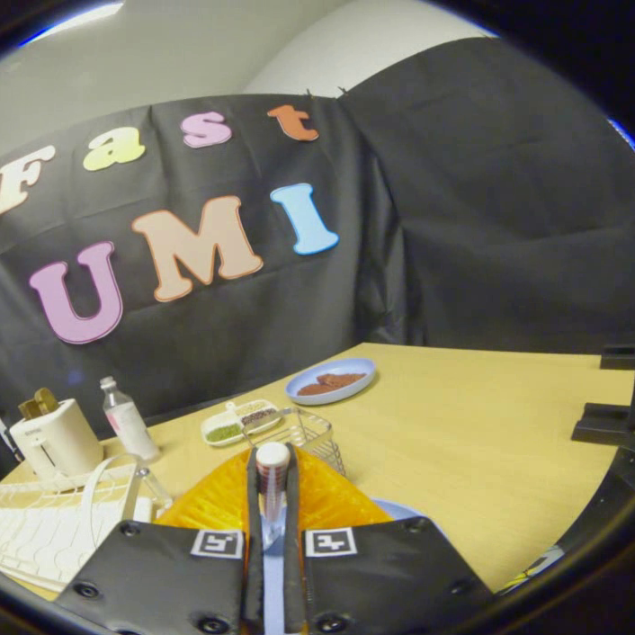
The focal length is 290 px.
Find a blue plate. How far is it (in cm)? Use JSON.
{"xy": [355, 365], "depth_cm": 68.0}
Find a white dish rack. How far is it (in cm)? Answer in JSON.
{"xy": [64, 514], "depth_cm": 28.8}
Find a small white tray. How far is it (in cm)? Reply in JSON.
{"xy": [228, 416], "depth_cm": 62.1}
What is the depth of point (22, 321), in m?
0.694
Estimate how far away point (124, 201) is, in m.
0.770
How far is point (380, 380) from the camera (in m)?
0.581
